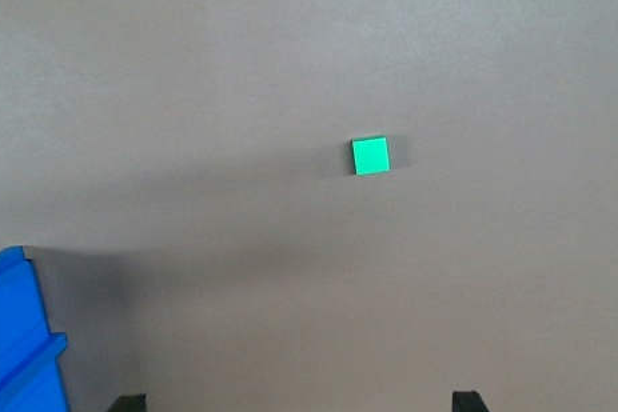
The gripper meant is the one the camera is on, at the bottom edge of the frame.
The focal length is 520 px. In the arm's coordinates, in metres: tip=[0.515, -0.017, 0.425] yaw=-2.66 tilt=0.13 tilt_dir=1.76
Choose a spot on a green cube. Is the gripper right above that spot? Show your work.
Green cube: at (369, 151)
Spot straight below the gripper: (336, 176)
Gap right in the picture ≈ 0.036 m
Gap up in the picture ≈ 0.032 m
Picture right, in the arm's axes = (cos(yaw), sin(yaw)) = (cos(-2.66), sin(-2.66)) = (-0.886, -0.463)
Picture up, in the arm's axes = (-sin(yaw), cos(yaw)) = (0.463, -0.886)
Move = gap right × picture right + gap up × picture up = 0.036 × (-0.886, -0.463) + 0.032 × (0.463, -0.886) = (-0.017, -0.045) m
Target = tip + move = (0.515, -0.017) + (-0.017, -0.045) = (0.498, -0.062) m
Length of the move = √((-0.017)² + (-0.045)²) = 0.048 m
Lined up (within 0.02 m)? 0.048 ≥ 0.02, so no
